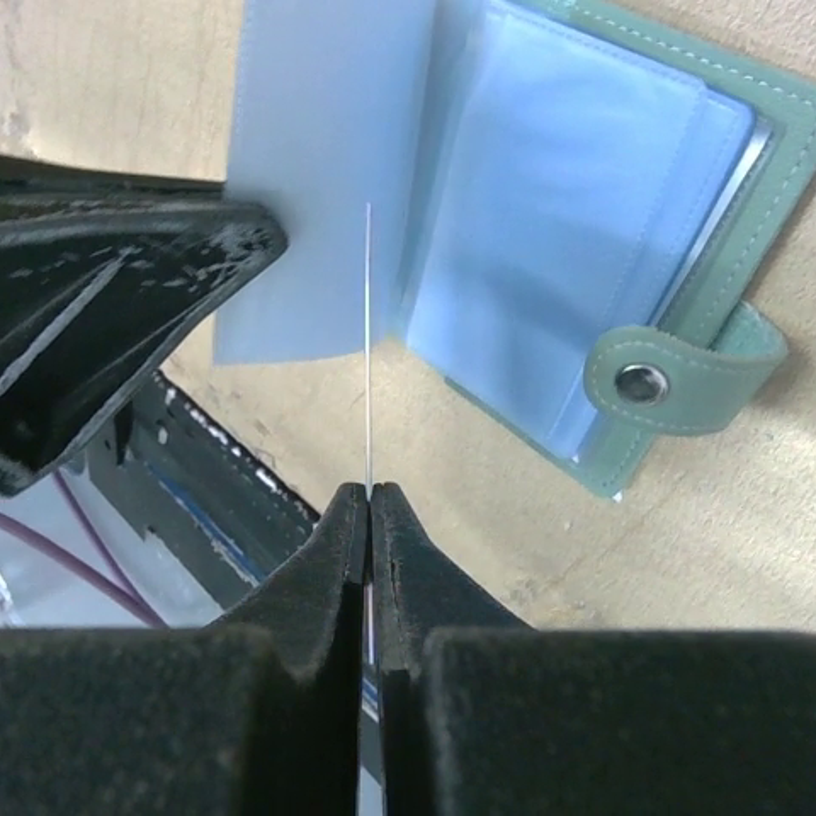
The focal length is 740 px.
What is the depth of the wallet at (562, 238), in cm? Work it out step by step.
True size: about 11.0 cm
Edges: (230, 156), (747, 284)
Apparent size = sqrt((747 - 230)^2 + (284 - 156)^2) = 533 px
Depth = focal length * true size / apparent size = 740 * 11.0 / 533 = 15.3 cm
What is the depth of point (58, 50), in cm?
32.1
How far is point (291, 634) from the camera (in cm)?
7.5
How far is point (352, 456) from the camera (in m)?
0.274
